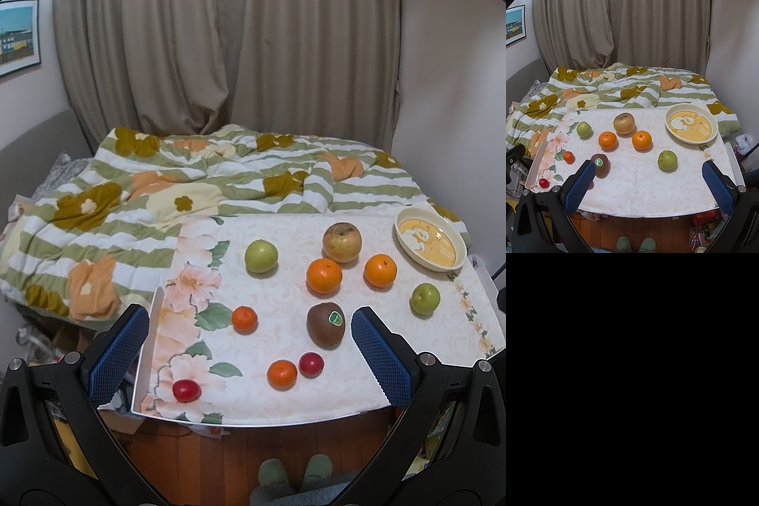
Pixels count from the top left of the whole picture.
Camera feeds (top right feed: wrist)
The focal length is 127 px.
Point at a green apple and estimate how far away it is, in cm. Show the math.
Location: (667, 160)
Endpoints: (657, 160), (677, 160)
Size in the image = 677 - 657 = 20 px
True size: about 5.2 cm
Distance = focal length * true size / size in the image = 127 * 5.2 / 20 = 33.0 cm
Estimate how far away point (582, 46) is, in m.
1.086
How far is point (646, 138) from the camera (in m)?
0.359
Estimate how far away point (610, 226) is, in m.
0.714
